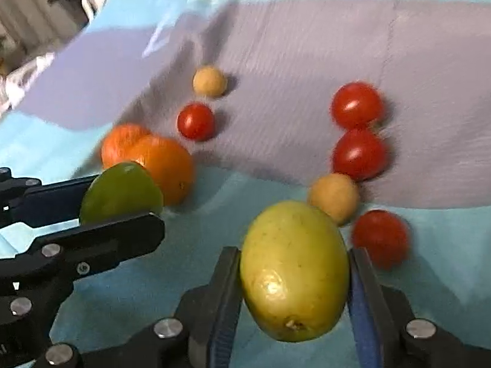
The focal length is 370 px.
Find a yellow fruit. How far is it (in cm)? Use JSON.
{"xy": [295, 279], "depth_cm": 9.5}
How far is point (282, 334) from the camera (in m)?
0.097
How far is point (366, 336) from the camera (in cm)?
8.3
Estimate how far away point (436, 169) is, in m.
0.185
